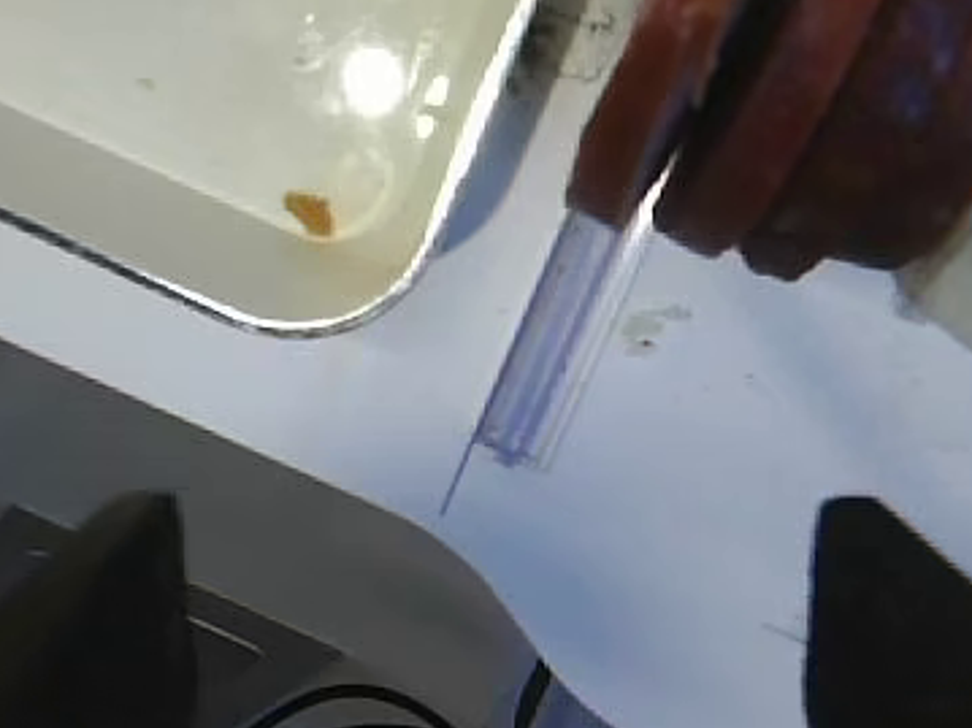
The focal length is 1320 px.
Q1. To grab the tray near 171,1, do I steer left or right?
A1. Left.

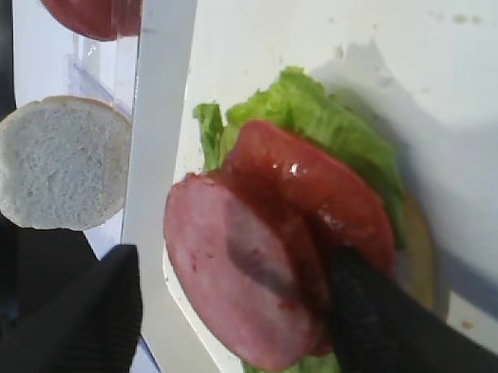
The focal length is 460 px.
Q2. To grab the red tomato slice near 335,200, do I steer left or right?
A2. Right.

